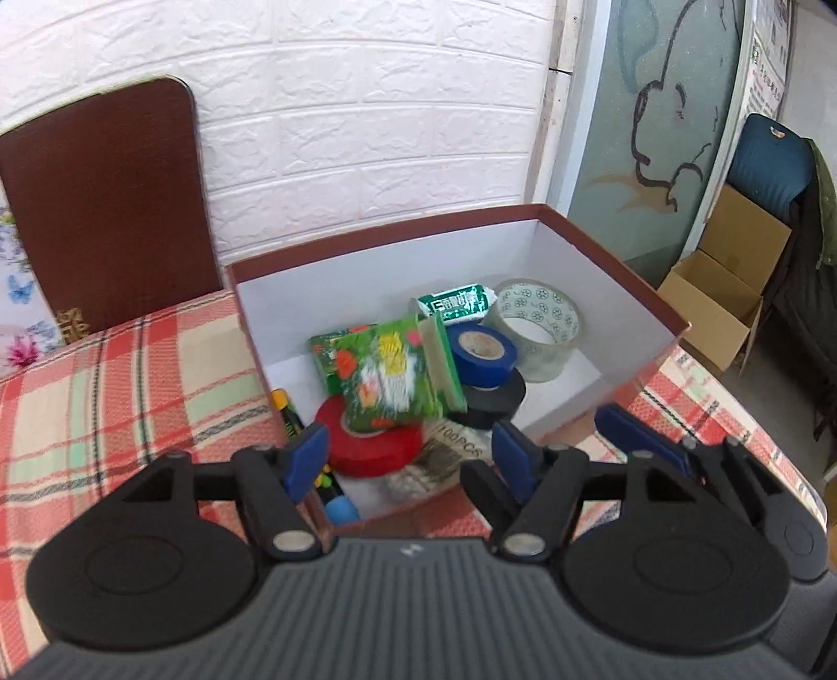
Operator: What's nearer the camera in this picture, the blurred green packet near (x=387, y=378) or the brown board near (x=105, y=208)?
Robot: blurred green packet
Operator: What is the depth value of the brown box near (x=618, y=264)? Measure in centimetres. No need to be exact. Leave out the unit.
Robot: 29
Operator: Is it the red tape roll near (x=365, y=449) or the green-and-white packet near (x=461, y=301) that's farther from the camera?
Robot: green-and-white packet
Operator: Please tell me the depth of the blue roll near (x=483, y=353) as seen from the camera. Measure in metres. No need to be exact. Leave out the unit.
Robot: 0.28
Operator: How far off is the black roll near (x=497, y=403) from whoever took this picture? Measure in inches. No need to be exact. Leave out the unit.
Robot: 10
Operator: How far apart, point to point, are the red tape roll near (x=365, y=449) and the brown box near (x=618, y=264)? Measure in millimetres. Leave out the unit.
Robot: 244
